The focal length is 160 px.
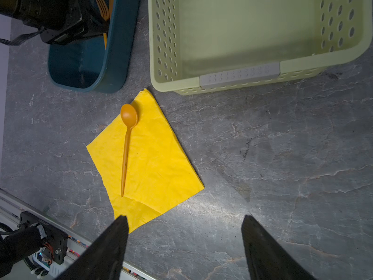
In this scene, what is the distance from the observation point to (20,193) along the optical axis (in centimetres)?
47.6

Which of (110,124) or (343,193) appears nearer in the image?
(343,193)

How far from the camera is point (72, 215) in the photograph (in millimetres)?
385

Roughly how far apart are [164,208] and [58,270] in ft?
1.193

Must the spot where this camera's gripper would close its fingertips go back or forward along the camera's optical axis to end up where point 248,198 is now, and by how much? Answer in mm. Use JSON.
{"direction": "forward", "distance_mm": 143}

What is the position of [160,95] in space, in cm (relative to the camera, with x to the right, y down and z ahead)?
(-4.9, -7.8, 29.0)

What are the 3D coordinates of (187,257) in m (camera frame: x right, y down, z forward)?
(0.001, 0.189, 0.277)

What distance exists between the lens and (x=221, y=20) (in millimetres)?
242

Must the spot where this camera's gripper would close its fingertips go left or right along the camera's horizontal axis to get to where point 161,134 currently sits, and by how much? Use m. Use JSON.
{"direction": "left", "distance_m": 0.044}

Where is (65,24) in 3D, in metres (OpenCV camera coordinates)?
(-0.187, -0.167, 0.235)

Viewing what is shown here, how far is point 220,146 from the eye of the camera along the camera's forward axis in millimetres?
252

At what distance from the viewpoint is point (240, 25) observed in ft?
0.765

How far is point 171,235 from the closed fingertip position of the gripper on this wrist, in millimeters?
223

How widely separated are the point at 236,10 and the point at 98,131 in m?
0.343

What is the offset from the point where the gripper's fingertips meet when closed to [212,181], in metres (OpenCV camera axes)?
(0.044, 0.015, 0.162)

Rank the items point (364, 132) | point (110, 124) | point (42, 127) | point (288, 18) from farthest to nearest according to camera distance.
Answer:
point (42, 127), point (110, 124), point (288, 18), point (364, 132)

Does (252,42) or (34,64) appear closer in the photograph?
(252,42)

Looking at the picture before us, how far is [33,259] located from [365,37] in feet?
2.520

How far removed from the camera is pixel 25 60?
460 mm

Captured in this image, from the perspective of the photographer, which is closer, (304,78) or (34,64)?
(304,78)

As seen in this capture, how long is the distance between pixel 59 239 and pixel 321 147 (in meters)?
0.570

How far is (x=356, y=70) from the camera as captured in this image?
191 mm

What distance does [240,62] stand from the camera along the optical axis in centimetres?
23.5

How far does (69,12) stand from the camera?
22.8 centimetres

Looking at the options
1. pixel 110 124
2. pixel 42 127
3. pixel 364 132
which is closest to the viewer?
pixel 364 132

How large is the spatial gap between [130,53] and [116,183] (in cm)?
25.1

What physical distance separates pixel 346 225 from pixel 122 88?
407 millimetres
